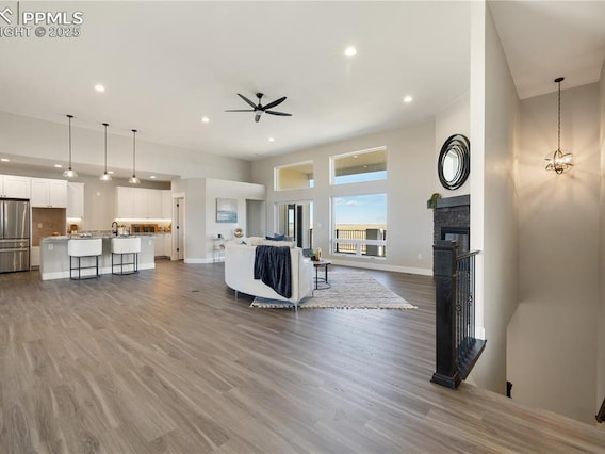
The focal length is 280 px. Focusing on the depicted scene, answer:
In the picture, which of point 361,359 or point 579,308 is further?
point 579,308

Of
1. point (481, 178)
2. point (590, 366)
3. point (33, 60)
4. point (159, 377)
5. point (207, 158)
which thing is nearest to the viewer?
point (159, 377)

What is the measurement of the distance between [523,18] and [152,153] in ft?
27.3

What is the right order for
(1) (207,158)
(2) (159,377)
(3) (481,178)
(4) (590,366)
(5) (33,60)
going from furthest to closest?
(1) (207,158) → (4) (590,366) → (5) (33,60) → (3) (481,178) → (2) (159,377)

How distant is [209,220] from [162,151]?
8.05ft

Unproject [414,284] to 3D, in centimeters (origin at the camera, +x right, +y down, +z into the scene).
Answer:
(227, 116, 580)

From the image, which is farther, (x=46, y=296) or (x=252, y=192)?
(x=252, y=192)

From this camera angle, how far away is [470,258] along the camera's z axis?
299cm

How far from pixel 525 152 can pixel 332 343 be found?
16.4 feet

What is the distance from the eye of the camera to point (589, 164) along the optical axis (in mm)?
4672

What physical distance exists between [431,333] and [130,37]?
16.8 ft

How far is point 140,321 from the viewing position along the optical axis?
340 centimetres

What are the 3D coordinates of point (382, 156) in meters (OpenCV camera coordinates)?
(2.18, -1.94, 7.76)

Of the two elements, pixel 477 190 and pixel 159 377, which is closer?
pixel 159 377

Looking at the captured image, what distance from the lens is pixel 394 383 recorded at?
2.16 metres

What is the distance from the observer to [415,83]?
16.0 ft

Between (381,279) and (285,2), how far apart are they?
5136 mm

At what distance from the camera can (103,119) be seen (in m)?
6.10

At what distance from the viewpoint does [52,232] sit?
7582mm

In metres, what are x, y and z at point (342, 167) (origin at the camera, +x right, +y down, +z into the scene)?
(1.19, -1.80, 8.56)

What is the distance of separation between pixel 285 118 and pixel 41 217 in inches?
290

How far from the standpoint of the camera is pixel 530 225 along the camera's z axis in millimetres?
5104

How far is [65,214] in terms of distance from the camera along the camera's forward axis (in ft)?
25.3
